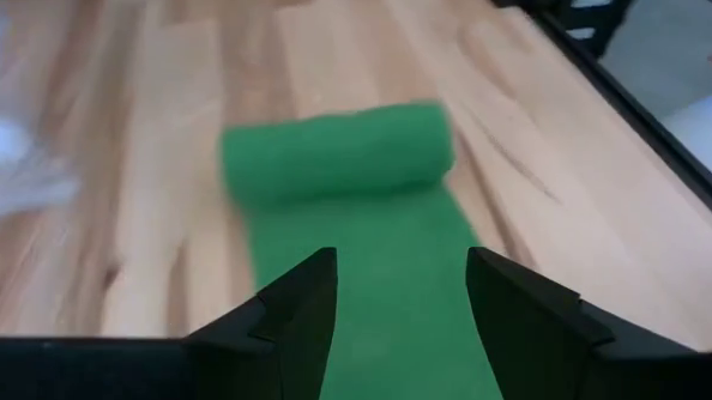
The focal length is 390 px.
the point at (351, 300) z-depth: 0.158 metres
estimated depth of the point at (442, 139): 0.185 metres
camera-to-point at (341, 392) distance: 0.138 metres
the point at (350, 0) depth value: 0.305 metres
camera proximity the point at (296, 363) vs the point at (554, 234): the point at (296, 363)
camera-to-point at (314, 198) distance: 0.188 metres
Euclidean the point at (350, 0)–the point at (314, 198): 0.197 metres
